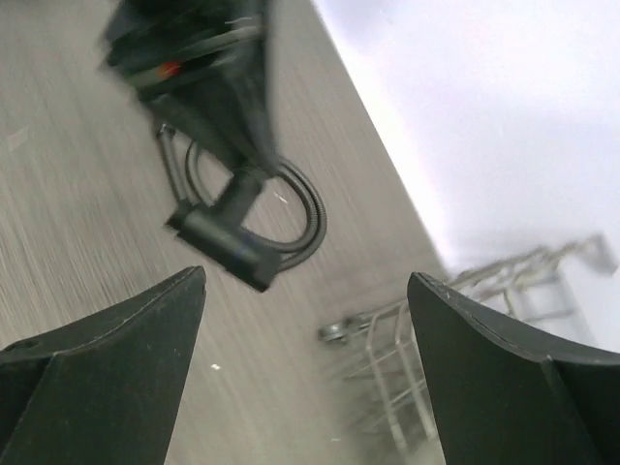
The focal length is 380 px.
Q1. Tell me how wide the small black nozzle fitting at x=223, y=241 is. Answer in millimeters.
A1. About 22 millimeters.

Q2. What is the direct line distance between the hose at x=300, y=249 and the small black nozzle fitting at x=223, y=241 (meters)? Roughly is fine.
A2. I get 0.30 meters.

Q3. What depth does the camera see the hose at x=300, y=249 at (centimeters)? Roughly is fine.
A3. 49 centimeters or so.

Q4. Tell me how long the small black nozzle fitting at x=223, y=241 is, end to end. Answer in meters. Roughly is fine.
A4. Maybe 0.06 meters.

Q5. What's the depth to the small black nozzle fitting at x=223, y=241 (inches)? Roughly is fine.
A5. I'd estimate 8 inches.

